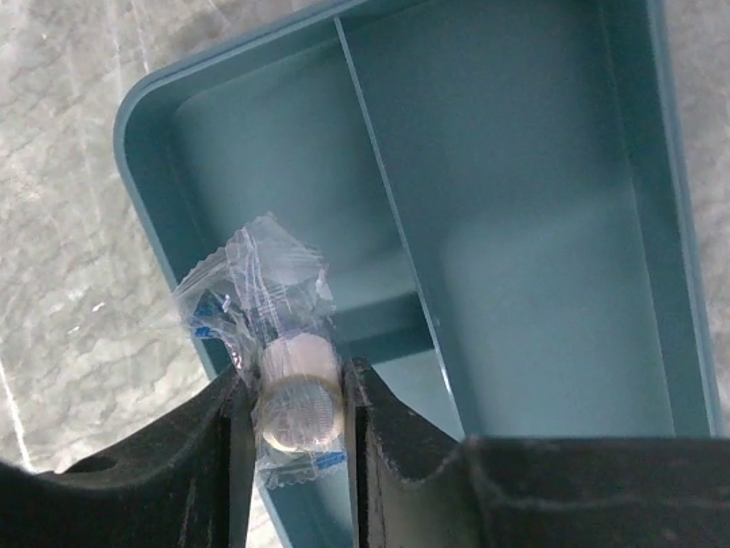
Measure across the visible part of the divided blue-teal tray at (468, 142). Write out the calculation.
Real size ≈ 16.1 cm
Edge pixels: (138, 210), (690, 207)
Apparent size = √((690 - 138)² + (210 - 207)²) = 552 px
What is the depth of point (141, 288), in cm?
20.9
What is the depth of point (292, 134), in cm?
18.1
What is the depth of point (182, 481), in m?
0.066
